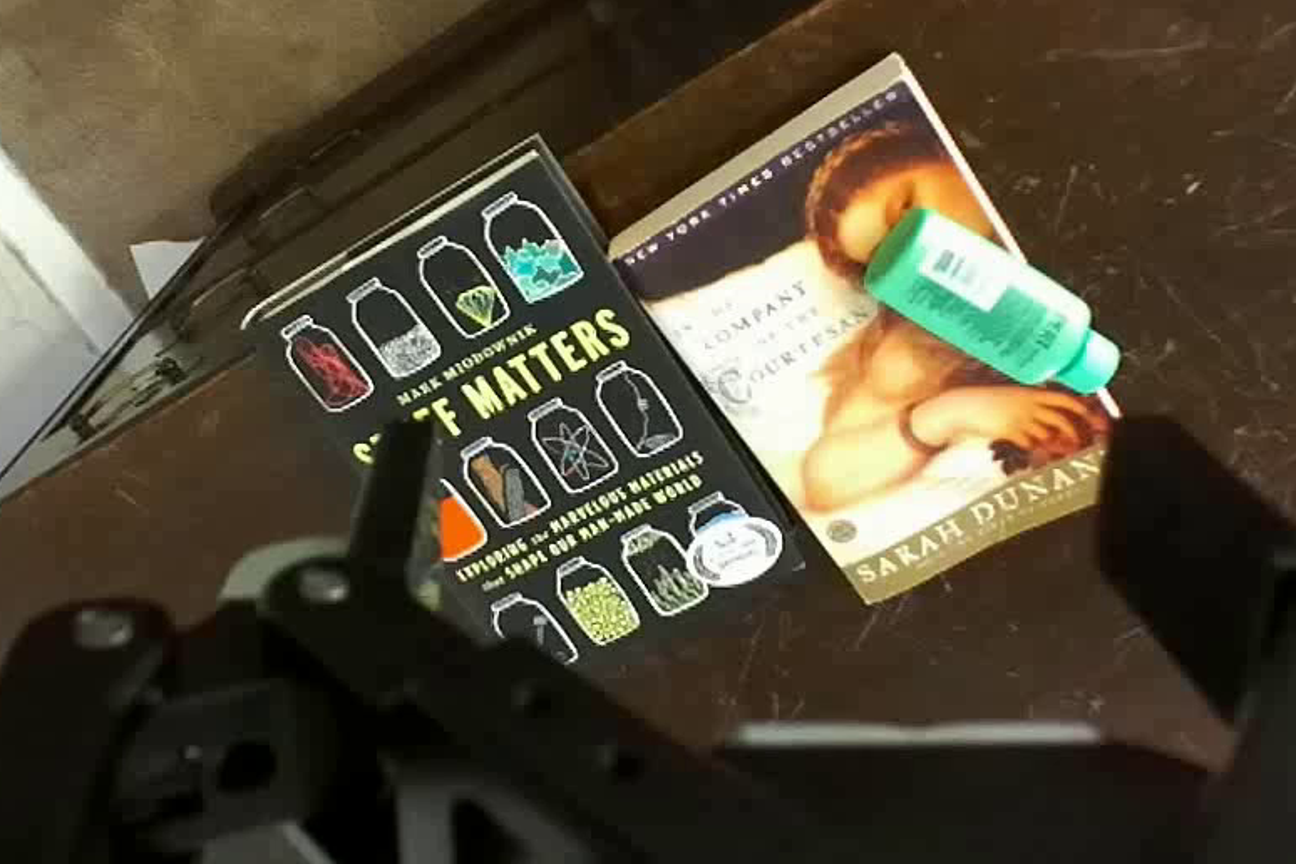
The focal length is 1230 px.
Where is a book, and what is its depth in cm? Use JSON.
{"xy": [928, 456], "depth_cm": 51.3}
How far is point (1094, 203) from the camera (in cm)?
48.4
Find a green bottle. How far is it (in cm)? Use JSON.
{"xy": [950, 280], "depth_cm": 44.7}
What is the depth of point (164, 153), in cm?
138.4
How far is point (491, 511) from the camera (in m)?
0.532
